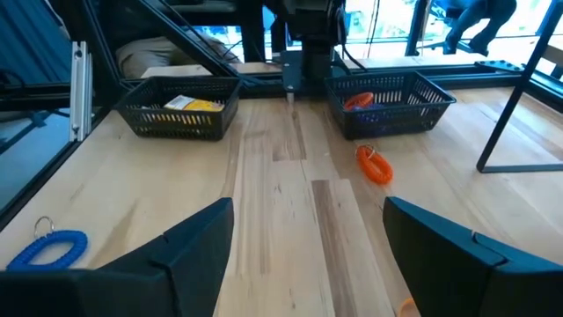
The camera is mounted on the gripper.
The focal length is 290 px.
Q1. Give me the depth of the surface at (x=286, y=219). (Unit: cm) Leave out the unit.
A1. 29

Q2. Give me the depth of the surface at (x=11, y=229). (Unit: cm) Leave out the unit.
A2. 28

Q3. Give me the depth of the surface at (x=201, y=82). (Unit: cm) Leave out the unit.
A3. 46

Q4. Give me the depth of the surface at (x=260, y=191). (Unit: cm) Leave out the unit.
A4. 32

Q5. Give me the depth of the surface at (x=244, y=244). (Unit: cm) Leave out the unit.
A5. 27

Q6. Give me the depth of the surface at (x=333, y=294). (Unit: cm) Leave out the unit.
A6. 23

